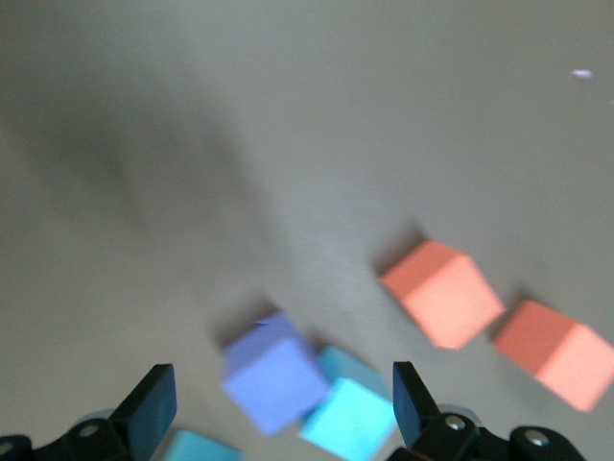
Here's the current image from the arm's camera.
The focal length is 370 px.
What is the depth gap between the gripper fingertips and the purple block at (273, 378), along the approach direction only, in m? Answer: Close to 0.109m.
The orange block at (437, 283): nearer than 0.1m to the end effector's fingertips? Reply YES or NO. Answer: NO
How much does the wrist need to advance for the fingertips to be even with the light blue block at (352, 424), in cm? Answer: It's 11.9cm.
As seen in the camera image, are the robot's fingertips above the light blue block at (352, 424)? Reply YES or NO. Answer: YES.
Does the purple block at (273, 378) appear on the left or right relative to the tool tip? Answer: From what I can see, left.
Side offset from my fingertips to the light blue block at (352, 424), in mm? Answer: Just about 47mm to the right.
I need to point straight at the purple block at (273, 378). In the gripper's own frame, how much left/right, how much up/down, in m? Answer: Go 0.015m to the left and 0.064m down.
